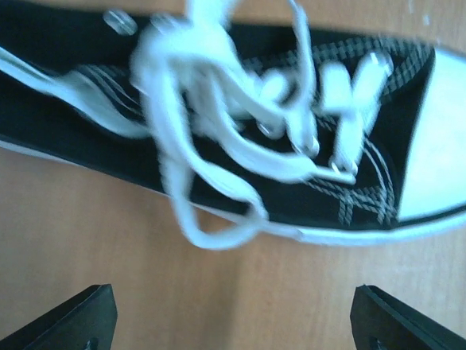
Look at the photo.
**Out of the toe cap at <447, 170> and the metal eyelet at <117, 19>, which is closer to where the gripper's fingertips are?**
the toe cap

**Camera directions only: what left/right, up/down and forward/back move takes the metal eyelet at <117, 19> to the white sole at <325, 236>?**
8.3 cm to the right / 8.5 cm down / 1.0 cm forward

**With respect to the shoe, is the metal eyelet on the right or the left as seen in the photo?**
left

**Which direction on screen, down or up, brings the white sole to the shoe?**
up

**Does the gripper overshoot the shoe with its fingertips when it advances 2 cm in its pointing direction?**
nope

